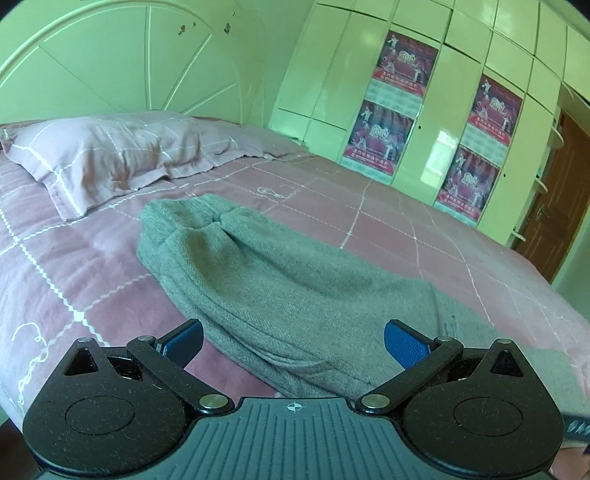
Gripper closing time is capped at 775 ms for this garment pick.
### I'd like the distance from the camera to the surface at <248, 212>. I need it in mm.
314

### How long would a straight line from the wardrobe doors @ <448, 122> to the posters @ <402, 63> be, in mm?
548

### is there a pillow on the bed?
Yes, near the headboard.

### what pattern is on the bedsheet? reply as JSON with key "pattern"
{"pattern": "white criss-cross lines"}

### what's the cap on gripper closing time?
775 ms

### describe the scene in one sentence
A gripper faces a bed with a pink sheet, a pillow and a folded grey-green garment, with glossy pale green cupboards carrying posters behind it.

